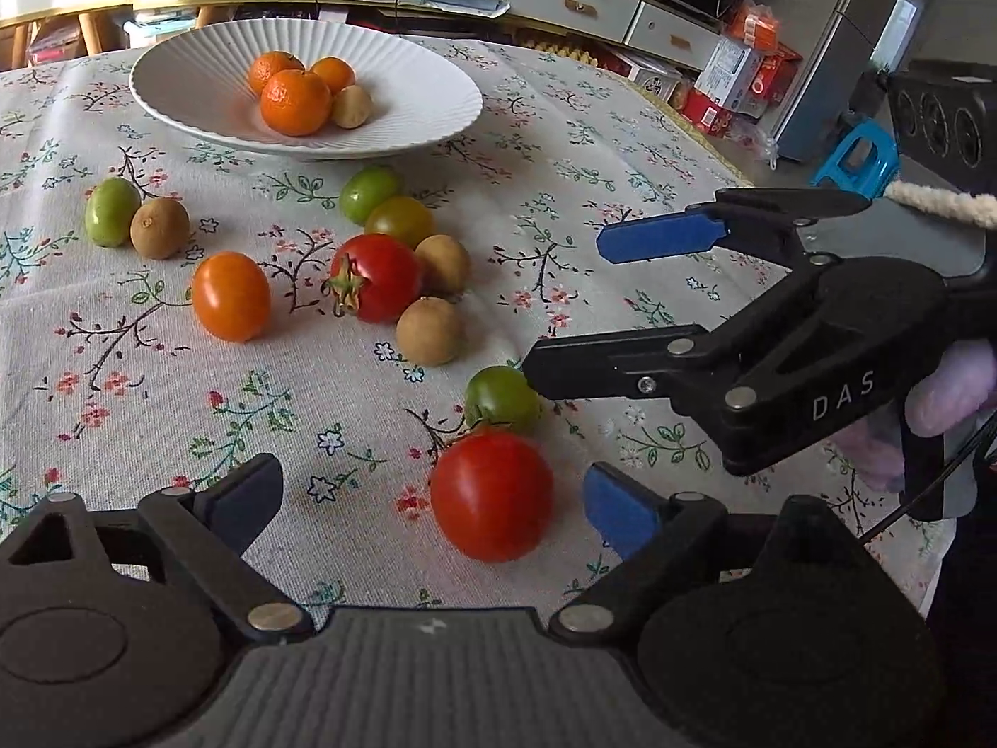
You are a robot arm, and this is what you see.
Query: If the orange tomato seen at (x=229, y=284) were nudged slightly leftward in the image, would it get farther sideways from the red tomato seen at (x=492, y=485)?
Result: yes
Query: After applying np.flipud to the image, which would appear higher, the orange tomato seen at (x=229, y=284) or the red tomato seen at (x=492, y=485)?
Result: the red tomato
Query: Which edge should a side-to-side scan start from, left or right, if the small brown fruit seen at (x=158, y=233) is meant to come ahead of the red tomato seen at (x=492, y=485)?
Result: left
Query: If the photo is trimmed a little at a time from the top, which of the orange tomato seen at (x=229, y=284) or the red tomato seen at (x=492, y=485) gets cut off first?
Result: the orange tomato
